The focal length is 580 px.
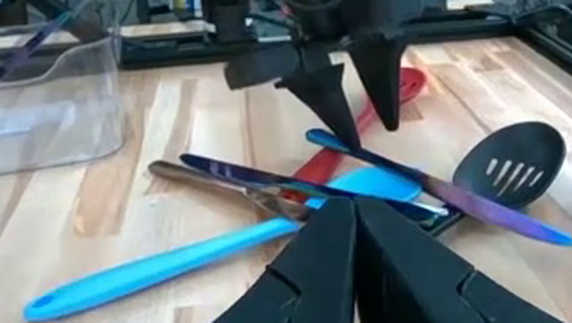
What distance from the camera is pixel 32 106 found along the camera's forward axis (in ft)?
1.541

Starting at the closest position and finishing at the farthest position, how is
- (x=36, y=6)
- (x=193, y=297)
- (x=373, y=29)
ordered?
(x=193, y=297) → (x=373, y=29) → (x=36, y=6)

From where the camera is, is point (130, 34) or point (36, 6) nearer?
point (36, 6)

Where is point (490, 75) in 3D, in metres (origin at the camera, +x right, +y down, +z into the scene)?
(0.223, -0.093, 0.618)

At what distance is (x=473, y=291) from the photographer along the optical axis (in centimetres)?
6.9

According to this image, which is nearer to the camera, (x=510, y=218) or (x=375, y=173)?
(x=510, y=218)

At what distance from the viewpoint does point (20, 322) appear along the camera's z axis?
354 millimetres

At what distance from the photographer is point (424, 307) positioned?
0.066m

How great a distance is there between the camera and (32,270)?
39.4 centimetres

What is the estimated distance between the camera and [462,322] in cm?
6.2

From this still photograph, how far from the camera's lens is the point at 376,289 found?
0.285 feet

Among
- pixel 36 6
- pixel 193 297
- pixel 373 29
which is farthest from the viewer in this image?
pixel 36 6

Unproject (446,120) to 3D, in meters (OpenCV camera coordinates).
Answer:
(0.151, -0.039, 0.538)

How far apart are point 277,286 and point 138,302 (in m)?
0.311

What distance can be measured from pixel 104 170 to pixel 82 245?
0.336 feet

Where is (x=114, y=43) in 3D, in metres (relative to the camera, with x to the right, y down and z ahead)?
(-0.145, -0.101, 0.497)

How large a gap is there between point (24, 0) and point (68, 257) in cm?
39.0

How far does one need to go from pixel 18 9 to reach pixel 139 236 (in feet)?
1.433

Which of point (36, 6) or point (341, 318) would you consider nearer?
point (341, 318)

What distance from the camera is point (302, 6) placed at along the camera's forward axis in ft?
1.256

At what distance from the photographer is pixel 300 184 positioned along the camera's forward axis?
0.413m

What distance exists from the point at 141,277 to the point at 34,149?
195mm
